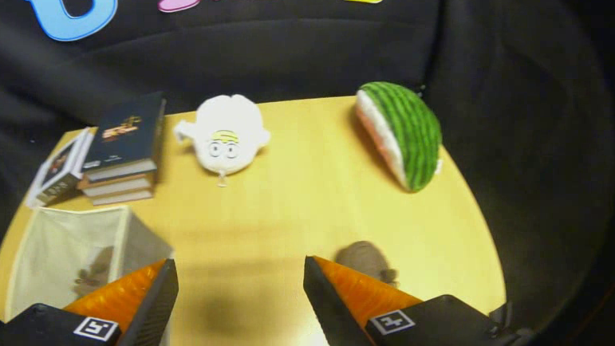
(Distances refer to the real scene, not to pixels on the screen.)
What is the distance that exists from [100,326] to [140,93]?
0.86 metres

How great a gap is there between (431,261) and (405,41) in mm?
819

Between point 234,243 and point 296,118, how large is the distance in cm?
40.4

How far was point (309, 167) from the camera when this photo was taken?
1.819 ft

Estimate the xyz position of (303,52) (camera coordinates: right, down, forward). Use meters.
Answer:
(0.007, -0.430, 0.745)

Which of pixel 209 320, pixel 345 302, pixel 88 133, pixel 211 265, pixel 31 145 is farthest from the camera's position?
pixel 31 145

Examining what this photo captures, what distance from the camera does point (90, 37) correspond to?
463 mm

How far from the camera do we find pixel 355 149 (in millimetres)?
595

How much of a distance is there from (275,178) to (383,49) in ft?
2.20

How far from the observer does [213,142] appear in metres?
0.48

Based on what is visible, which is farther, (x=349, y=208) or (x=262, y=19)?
(x=262, y=19)

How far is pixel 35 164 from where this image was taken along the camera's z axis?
2.088 ft

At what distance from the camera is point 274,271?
394mm

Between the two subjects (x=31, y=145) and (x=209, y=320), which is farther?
(x=31, y=145)

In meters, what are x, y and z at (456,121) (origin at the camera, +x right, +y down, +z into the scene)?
(0.595, -0.208, 0.882)

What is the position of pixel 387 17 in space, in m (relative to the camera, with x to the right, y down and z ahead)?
(0.309, -0.572, 0.705)

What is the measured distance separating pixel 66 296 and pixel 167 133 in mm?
537

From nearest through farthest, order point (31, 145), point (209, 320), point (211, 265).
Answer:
point (209, 320)
point (211, 265)
point (31, 145)

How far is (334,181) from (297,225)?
0.433 ft

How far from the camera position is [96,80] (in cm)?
57.7

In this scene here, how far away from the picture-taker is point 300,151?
58.6cm

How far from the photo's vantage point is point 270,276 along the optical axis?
388 millimetres

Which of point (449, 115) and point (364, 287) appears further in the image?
point (449, 115)
